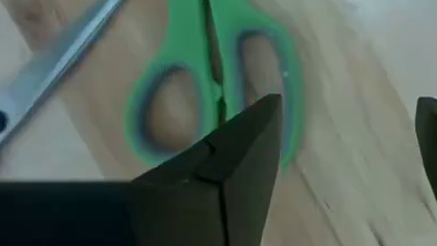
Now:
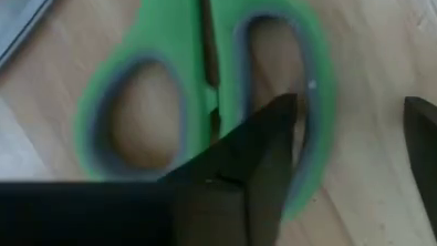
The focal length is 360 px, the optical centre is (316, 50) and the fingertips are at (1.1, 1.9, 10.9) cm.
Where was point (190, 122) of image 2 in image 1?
[205, 109]
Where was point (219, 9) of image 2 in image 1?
[220, 29]
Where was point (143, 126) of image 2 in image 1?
[173, 115]
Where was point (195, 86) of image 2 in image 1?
[207, 82]
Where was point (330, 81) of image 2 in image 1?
[297, 75]
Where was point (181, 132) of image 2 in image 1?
[200, 115]
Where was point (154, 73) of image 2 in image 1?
[178, 76]
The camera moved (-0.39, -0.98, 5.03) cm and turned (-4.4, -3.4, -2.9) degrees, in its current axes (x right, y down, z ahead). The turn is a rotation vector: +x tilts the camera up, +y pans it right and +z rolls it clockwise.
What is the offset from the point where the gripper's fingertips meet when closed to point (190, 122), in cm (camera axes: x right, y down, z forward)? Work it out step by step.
In image 1: (205, 109)
Lens distortion: small
Without the rotation = (205, 109) rotated by (4.4, 3.4, 2.9) degrees = (227, 75)
Disparity in y = 75 − 122 = -47 px
Pixels from centre = 75 − 50 = 25 px
Depth = (focal length × move down − pixels from centre × move ahead) / disparity = (360 × (-0.98) − 25 × 5.03) / (-47) = (-352.8 − 125.75) / (-47) = -478.55 / (-47) = 10.2 cm
Right of the camera = (x − centre x) × depth / focal length = (190 − 316) × 10.2 / 360 = -3.6 cm
Down from the camera = (y − centre y) × depth / focal length = (122 − 50) × 10.2 / 360 = 2.0 cm
From the fingertips = (right, down, depth) − fingertips = (-3.6, 2.0, 10.2) − (1.1, 1.9, 10.9) = (-4.7, 0.1, -0.7) cm
Is that point where the fingertips would close? maybe
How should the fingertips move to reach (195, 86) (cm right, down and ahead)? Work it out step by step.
In image 1: (207, 82)
Lens distortion: small
Without the rotation = (207, 82) rotated by (4.4, 3.4, 2.9) degrees = (230, 49)
Disparity in y = 49 − 86 = -37 px
Pixels from centre = 49 − 50 = -1 px
Depth = (focal length × move down − pixels from centre × move ahead) / disparity = (360 × (-0.98) − (-1) × 5.03) / (-37) = (-352.8 − (-5.03)) / (-37) = -347.77 / (-37) = 9.4 cm
Right of the camera = (x − centre x) × depth / focal length = (195 − 316) × 9.4 / 360 = -3.2 cm
Down from the camera = (y − centre y) × depth / focal length = (86 − 50) × 9.4 / 360 = 0.9 cm
From the fingertips = (right, down, depth) − fingertips = (-3.2, 0.9, 9.4) − (1.1, 1.9, 10.9) = (-4.3, -1.0, -1.5) cm
Is that point where the fingertips would close? maybe
